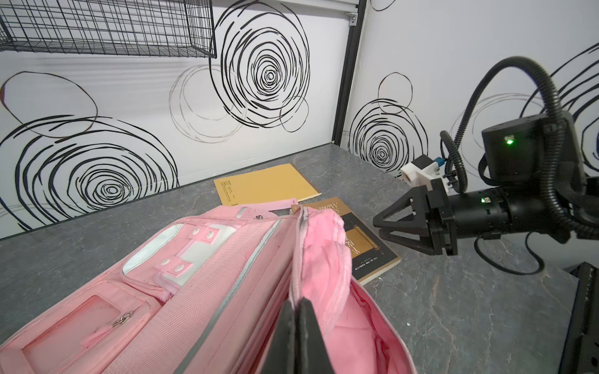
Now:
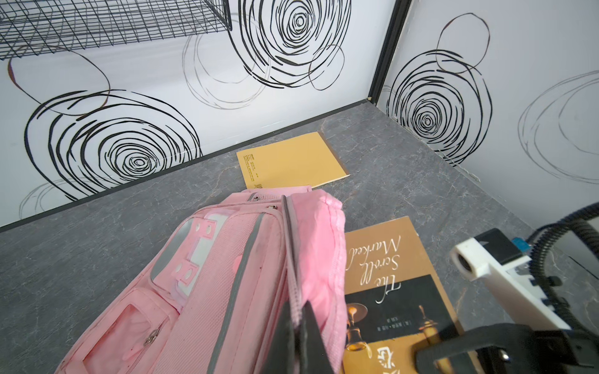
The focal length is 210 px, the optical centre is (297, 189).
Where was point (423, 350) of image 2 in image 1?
moved
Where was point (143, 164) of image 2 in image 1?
[116, 192]
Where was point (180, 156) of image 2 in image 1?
[156, 186]
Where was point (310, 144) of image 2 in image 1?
[283, 172]
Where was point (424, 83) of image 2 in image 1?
[374, 124]
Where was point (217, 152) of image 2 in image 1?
[194, 182]
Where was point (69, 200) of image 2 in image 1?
[22, 230]
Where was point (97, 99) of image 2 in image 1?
[82, 124]
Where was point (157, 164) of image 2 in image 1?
[131, 193]
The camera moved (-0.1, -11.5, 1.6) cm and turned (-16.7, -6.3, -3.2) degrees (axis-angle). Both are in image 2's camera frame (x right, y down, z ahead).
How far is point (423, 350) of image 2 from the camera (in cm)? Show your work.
In image 1: it moved, so can't triangulate
Depth ≈ 18.6 cm
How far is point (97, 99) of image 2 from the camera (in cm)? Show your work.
In image 1: (82, 124)
Lens distortion: small
Corrected for the turn = (82, 124) rotated by (16.7, 6.3, 3.2) degrees = (104, 47)
Disparity in y = 47 − 99 = -52 px
Pixels from centre = 47 − 189 = -142 px
Depth = (focal length × move down − pixels from centre × move ahead) ÷ disparity = (210 × (-11.5) − (-142) × 1.6) ÷ (-52) = (-2415 − (-227.2)) ÷ (-52) = -2187.8 ÷ (-52) = 42.1 cm
